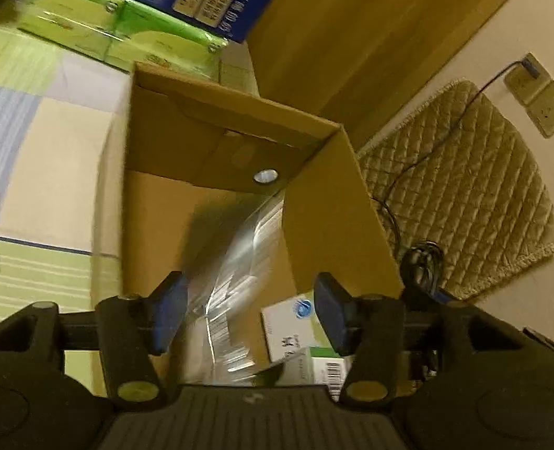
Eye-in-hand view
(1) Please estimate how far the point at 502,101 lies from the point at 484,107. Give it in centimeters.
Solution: Approximately 6.2 centimeters
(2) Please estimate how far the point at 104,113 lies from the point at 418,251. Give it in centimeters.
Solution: Approximately 34.9 centimeters
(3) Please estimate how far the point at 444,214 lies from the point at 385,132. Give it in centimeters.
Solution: Approximately 32.1 centimeters
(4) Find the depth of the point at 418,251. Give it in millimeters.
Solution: Approximately 218 millimeters
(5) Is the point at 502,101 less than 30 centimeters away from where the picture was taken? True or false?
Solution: False
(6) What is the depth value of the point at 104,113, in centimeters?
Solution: Approximately 38.8 centimeters
